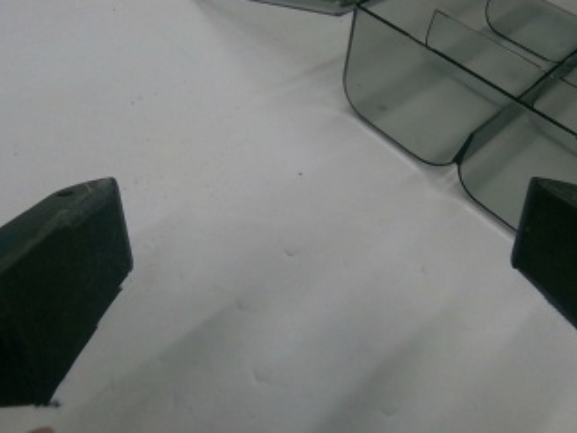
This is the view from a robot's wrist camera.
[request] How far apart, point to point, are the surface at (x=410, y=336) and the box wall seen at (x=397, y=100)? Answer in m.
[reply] 0.091 meters.
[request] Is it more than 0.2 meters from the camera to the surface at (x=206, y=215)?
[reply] No.
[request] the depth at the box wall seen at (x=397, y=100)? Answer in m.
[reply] 0.154 meters.
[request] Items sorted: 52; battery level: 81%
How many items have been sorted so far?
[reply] 52 items
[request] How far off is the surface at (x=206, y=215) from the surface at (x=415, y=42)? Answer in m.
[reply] 0.094 meters.
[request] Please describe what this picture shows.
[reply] Two dark gripper fingers are positioned over a plain white surface, with a transparent, smoke-tinted container divided into compartments at the upper right.
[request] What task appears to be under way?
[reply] The open gripper is positioned near a compartmented container, but the exact task is not clear.
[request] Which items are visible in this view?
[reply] A clear grey-tinted compartmented container, two dark gripper fingers and a white surface are visible.
